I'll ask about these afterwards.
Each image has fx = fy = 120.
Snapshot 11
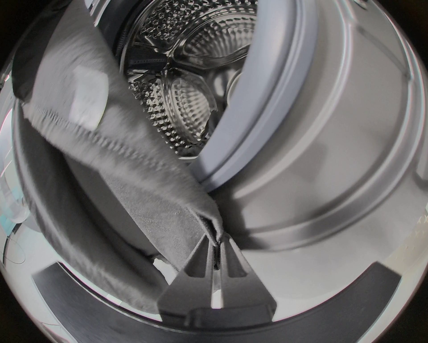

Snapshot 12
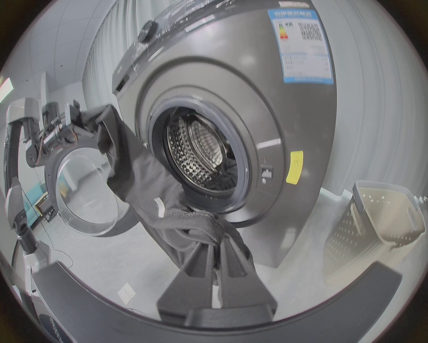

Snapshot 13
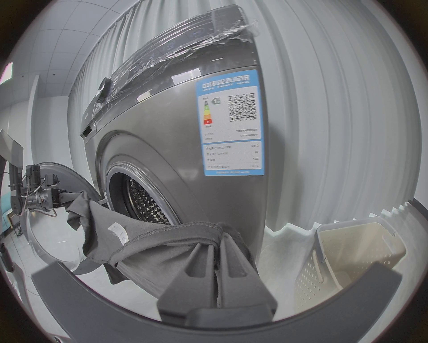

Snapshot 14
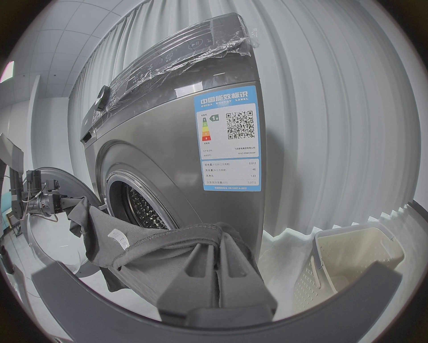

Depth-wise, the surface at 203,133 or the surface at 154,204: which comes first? surface at 203,133
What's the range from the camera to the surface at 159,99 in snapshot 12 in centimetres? 23.8
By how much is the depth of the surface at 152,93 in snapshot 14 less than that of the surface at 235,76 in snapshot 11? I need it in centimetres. 12.4
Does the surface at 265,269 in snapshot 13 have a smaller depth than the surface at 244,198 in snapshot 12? no
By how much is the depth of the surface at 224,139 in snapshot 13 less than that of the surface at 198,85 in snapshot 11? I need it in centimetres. 19.1
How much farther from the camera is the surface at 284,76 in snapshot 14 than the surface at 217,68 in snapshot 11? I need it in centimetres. 20.4
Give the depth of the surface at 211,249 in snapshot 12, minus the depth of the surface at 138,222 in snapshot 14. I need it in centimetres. -31.7
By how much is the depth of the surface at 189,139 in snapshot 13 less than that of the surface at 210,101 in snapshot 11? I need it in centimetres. 18.7
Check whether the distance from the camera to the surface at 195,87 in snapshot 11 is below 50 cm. yes
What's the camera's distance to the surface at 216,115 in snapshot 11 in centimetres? 26.3
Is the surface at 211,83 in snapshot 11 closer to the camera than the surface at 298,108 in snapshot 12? no
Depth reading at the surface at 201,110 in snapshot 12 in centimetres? 19.6
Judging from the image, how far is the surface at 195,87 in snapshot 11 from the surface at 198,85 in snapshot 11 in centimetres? 1.5
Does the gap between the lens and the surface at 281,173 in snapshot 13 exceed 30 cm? yes
